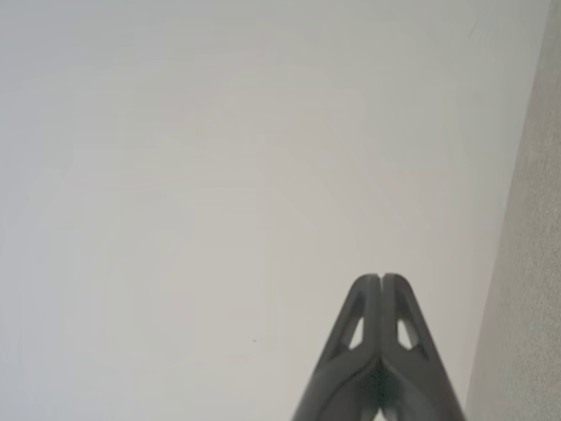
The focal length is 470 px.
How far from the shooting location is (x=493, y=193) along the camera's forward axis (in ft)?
2.01

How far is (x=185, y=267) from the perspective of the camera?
72.7 cm

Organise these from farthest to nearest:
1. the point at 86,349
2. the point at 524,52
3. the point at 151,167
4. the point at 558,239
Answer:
the point at 86,349
the point at 151,167
the point at 524,52
the point at 558,239

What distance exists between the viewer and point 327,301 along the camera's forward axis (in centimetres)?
73.1

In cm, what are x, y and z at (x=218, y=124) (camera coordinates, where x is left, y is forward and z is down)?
(7.4, 61.7, -10.8)

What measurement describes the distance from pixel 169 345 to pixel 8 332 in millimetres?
246

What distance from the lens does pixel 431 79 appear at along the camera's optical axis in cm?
55.0

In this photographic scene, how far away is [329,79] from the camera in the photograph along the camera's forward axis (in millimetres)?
569

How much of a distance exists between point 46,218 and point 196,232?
7.88 inches

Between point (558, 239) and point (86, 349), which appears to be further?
point (86, 349)

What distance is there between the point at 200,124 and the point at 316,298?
310 millimetres

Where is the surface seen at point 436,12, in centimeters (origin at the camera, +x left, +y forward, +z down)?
(-17.7, 51.4, -22.8)

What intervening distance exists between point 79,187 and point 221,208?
0.18 metres

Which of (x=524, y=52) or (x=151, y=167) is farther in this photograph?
(x=151, y=167)

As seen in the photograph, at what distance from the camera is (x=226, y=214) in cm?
67.8

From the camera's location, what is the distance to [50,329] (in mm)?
809

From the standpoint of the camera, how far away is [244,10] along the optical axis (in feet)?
1.80

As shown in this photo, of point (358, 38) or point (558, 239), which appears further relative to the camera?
point (358, 38)

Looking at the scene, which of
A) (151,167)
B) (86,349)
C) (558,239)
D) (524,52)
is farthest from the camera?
(86,349)

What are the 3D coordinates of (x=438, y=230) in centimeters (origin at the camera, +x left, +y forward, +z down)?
(-22.6, 65.0, 2.9)

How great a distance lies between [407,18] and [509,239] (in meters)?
0.29

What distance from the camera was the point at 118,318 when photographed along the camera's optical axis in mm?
786

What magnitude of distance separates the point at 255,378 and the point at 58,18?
0.60 meters
